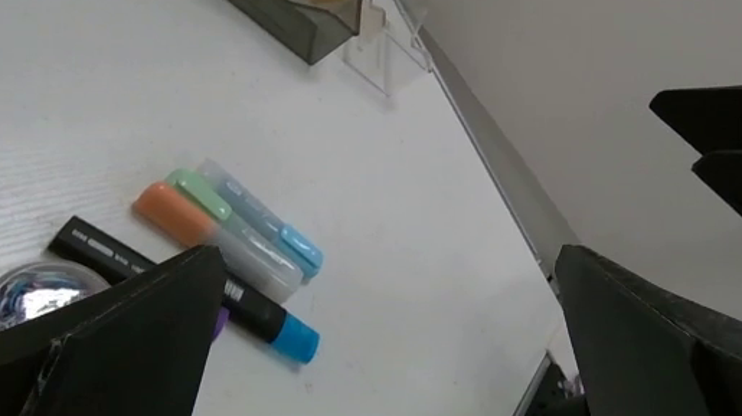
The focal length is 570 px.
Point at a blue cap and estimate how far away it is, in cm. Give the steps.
Pixel: (298, 343)
Endpoints: (289, 355), (306, 325)
Span in pixels = √((306 - 289)² + (355 - 325)²) = 34 px
True span ≈ 2.3 cm
Depth = focal length × true span / span in pixels = 570 × 2.3 / 34 = 38.6 cm
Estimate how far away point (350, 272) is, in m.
0.478
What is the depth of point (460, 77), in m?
0.869
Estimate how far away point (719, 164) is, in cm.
22.6
